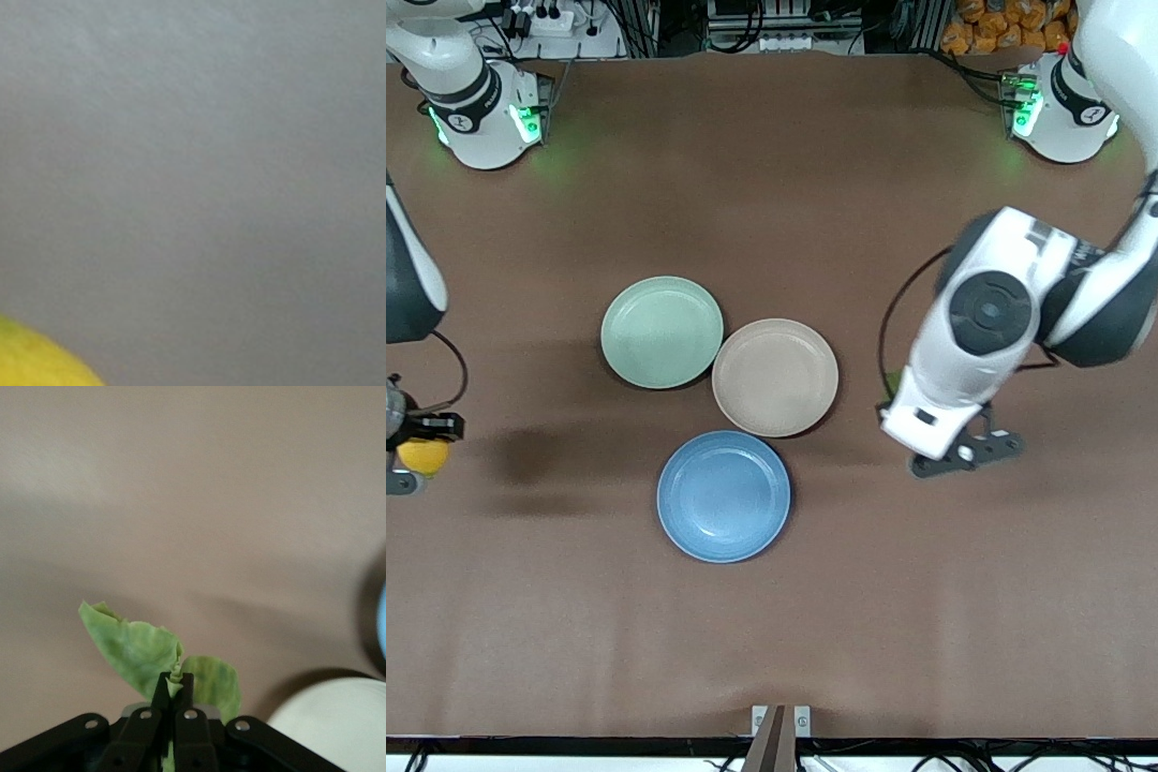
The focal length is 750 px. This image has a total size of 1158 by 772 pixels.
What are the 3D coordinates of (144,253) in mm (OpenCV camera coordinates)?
(-19, 23, 288)

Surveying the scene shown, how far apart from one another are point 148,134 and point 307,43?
6.6 cm

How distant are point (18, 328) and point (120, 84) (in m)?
0.153

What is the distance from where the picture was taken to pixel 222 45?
28.4cm

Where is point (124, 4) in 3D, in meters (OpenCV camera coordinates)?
(-0.025, -0.066, 0.272)

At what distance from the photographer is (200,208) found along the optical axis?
0.957ft

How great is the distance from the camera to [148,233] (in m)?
0.287

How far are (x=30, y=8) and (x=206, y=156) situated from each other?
0.274ft

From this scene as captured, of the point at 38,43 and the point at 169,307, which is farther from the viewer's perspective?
the point at 169,307

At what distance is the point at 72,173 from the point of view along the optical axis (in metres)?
0.276

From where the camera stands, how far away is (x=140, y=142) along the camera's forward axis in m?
0.281

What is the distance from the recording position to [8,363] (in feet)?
0.406

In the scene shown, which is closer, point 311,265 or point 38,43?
point 38,43

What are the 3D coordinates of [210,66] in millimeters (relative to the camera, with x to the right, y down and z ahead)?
(5, -45, 284)

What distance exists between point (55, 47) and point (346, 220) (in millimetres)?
131

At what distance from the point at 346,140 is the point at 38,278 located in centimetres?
12.8

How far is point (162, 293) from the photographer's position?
293 mm

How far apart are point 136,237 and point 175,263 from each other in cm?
1.9

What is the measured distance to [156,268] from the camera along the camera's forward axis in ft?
0.953

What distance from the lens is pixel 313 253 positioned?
308 mm
